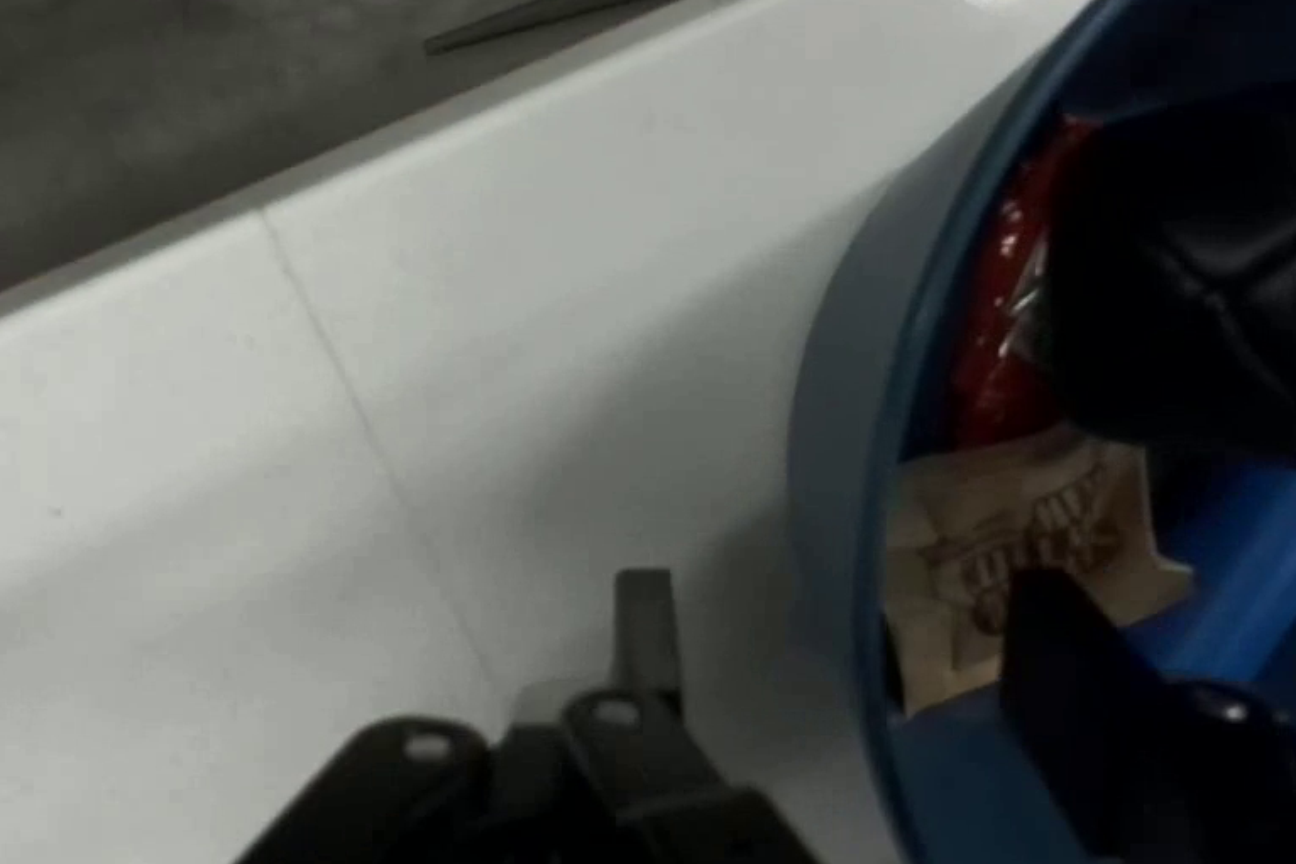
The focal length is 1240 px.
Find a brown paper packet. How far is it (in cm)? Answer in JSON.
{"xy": [997, 536], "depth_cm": 21.3}
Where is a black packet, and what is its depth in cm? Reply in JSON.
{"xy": [1242, 267], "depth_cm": 16.8}
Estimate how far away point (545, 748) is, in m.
0.127
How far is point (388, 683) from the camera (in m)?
0.192
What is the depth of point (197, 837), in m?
0.185
